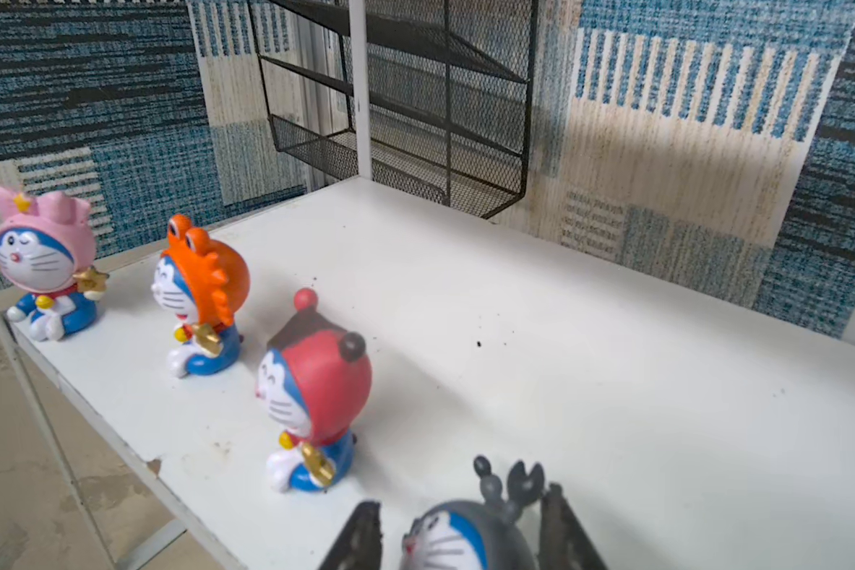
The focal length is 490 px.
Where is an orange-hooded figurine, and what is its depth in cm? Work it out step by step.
Position in the image: (202, 270)
Edge pixels: (187, 373), (208, 234)
Size in the image = sqrt((208 - 187)**2 + (373 - 234)**2) = 141 px
Actual size ~ 4.8 cm
Depth = focal length * actual size / size in the image = 490 * 4.8 / 141 = 16.7 cm
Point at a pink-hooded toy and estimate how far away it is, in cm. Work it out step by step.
Position in the image: (43, 237)
Edge pixels: (36, 197), (64, 336)
Size in the image = sqrt((64 - 36)**2 + (336 - 197)**2) = 142 px
Actual size ~ 4.9 cm
Depth = focal length * actual size / size in the image = 490 * 4.9 / 142 = 16.9 cm
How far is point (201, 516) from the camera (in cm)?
12.7
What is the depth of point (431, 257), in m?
0.25
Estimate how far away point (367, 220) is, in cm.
28.1
